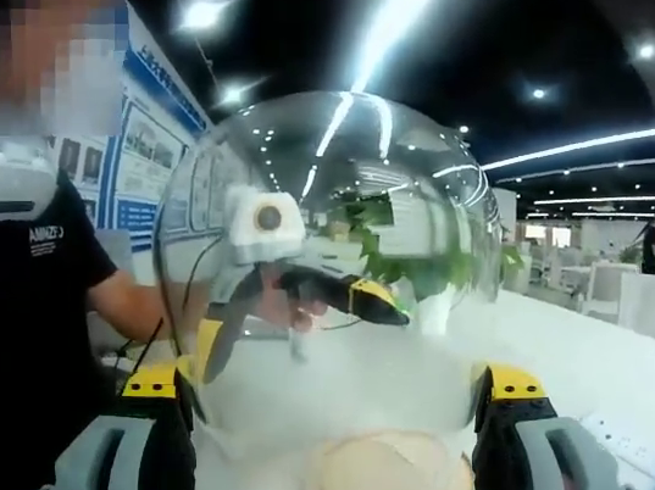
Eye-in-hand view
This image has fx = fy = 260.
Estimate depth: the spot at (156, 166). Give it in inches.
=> 80.7
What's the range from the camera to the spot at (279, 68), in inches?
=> 98.0
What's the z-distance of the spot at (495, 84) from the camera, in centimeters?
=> 201.7
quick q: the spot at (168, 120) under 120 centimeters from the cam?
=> no
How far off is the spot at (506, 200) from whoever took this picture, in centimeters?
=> 445.4
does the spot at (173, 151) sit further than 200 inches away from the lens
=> no
